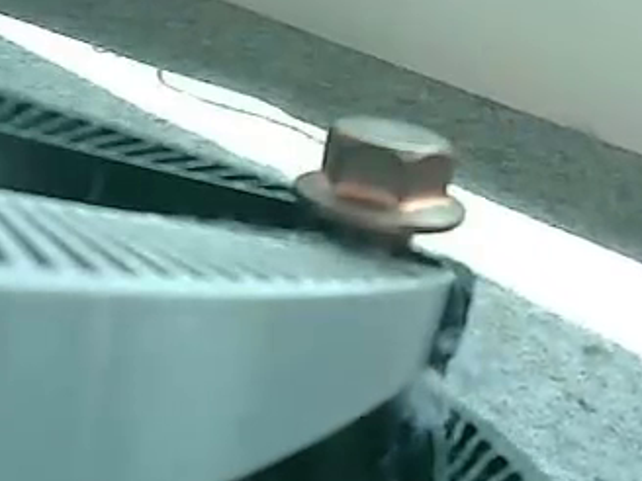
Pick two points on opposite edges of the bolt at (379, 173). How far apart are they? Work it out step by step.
Actual size ≈ 1.4 cm
Edge pixels: (379, 120), (379, 235)
Size in the image = 235 − 120 = 115 px
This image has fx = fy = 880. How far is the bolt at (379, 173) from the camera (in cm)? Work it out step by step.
Depth = focal length × actual size / size in the image = 880 × 1.4 / 115 = 10.7 cm
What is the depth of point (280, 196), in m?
0.11
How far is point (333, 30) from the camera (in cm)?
56.8
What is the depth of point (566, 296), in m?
0.36
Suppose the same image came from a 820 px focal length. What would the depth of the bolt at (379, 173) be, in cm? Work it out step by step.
Depth = focal length × actual size / size in the image = 820 × 1.4 / 115 = 10.0 cm
